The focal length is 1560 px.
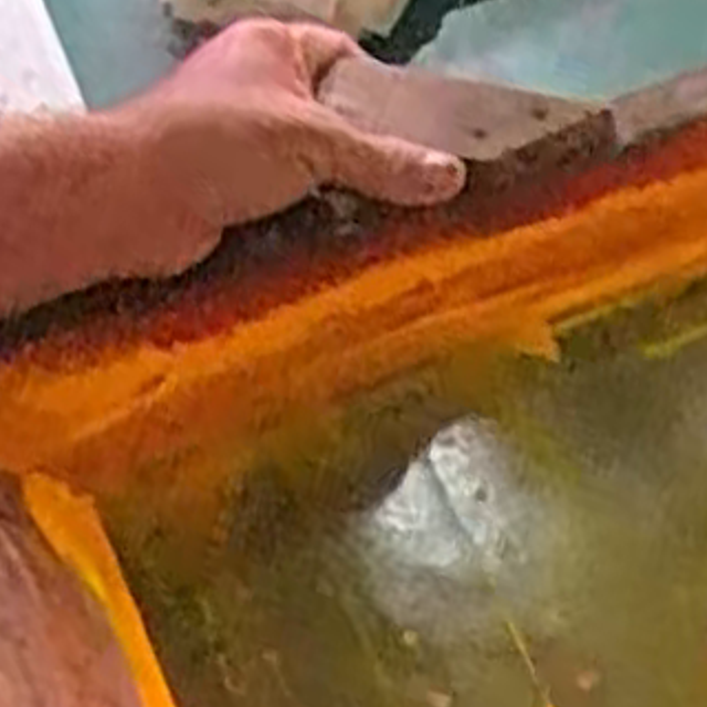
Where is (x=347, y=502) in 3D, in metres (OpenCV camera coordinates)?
(-0.002, 0.060, 0.625)

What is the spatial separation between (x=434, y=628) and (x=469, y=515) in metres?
0.056

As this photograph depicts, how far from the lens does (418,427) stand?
2.123ft

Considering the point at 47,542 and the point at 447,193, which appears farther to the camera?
the point at 447,193

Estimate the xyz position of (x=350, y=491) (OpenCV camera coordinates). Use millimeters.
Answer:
(-1, 55, 628)

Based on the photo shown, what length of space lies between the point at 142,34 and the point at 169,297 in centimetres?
27.6

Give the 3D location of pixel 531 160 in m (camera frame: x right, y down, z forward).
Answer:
(0.072, -0.079, 0.636)

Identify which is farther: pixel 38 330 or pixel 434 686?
pixel 38 330

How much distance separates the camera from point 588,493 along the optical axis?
1.965ft

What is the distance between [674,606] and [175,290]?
22.9 centimetres

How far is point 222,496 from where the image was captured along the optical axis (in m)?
0.622

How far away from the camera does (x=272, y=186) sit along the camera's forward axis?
0.615m

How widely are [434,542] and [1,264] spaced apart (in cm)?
19.5

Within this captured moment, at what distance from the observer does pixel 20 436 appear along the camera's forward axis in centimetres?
62.2

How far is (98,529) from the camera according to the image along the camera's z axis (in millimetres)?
591

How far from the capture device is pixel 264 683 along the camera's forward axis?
560mm

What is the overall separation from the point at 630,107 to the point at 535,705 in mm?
244

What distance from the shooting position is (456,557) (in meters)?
0.589

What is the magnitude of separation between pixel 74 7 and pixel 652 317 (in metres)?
0.411

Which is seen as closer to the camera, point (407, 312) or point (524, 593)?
point (524, 593)

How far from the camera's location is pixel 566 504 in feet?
1.958
